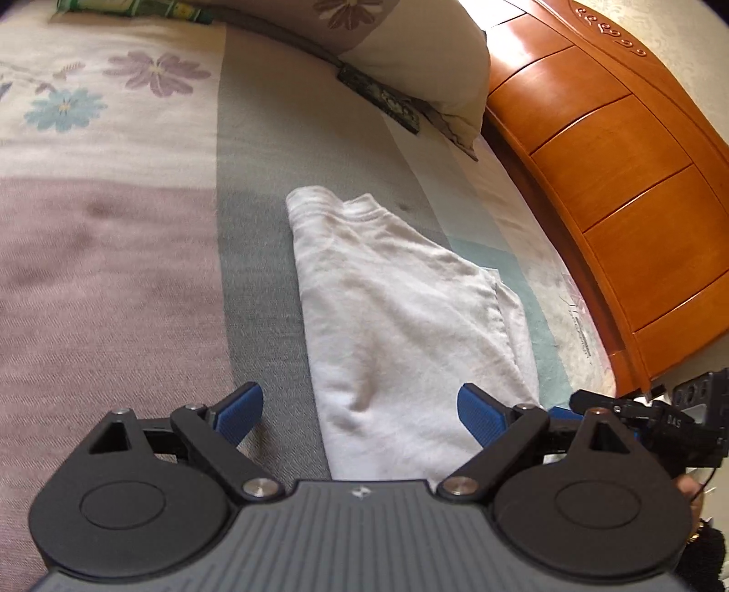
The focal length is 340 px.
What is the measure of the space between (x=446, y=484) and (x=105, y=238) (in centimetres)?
18.8

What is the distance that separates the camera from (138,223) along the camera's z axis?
0.517 feet

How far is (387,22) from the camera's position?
39.6cm

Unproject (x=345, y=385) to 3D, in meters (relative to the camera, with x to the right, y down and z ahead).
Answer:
(-0.008, 0.040, 0.174)

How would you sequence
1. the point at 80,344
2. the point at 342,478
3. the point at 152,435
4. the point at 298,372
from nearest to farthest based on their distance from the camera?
the point at 152,435 < the point at 80,344 < the point at 342,478 < the point at 298,372

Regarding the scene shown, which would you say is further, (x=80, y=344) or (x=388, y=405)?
(x=388, y=405)

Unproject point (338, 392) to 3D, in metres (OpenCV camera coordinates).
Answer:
(-0.012, 0.043, 0.172)

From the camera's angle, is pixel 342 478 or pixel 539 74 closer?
pixel 342 478

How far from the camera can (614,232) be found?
0.60 m

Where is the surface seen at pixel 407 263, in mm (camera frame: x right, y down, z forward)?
(35, -34, 257)

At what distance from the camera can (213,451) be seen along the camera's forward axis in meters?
0.07

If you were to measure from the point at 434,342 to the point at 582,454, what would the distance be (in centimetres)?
16.4

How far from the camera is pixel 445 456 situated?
0.604 ft

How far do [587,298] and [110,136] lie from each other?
2.795ft

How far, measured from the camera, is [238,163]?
0.23m

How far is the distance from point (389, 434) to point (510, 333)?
0.19 m

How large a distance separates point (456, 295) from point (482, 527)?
24.2 cm

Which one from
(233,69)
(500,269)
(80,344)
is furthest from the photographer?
(500,269)

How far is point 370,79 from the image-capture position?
1.577 feet

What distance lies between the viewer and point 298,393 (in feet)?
0.56

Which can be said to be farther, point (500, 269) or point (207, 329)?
point (500, 269)

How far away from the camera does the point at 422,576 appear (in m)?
0.04

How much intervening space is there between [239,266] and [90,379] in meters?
0.10
